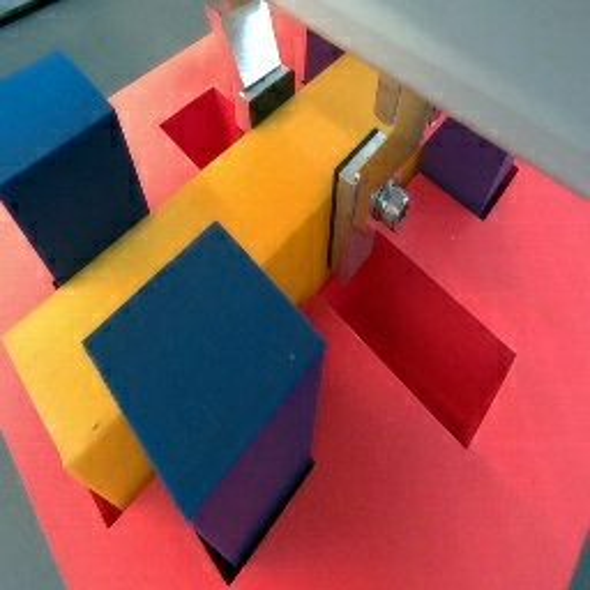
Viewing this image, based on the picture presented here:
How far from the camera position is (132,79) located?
0.908 ft

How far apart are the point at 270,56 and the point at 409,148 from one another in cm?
6.3

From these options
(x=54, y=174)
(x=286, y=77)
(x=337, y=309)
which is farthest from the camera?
(x=337, y=309)

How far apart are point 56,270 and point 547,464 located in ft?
0.488

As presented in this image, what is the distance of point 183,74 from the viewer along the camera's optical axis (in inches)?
7.47

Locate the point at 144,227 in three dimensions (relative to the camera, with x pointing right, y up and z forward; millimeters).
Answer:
(-47, 16, 116)

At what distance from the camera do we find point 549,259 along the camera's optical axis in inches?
5.44

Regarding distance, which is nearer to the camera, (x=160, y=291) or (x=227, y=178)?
(x=160, y=291)

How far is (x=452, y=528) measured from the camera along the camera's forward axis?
0.323 ft

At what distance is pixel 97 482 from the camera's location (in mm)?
94

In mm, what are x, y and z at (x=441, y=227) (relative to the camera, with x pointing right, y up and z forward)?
(62, 21, 145)

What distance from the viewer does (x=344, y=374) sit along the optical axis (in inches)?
4.64

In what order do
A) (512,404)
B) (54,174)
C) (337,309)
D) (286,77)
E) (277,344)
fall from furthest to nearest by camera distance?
(337,309) → (286,77) → (512,404) → (54,174) → (277,344)

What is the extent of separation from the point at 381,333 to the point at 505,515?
0.082m

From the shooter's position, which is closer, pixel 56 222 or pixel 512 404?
pixel 56 222

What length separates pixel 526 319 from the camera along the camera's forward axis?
12.7 cm

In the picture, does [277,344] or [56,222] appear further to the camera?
[56,222]

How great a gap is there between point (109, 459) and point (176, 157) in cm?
10.5

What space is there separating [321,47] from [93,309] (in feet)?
0.432

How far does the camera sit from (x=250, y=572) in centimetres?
9.3

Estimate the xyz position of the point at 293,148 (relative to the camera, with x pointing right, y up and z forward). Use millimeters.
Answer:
(2, 41, 133)

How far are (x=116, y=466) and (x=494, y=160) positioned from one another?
0.147 metres

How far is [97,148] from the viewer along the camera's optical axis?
0.297 ft
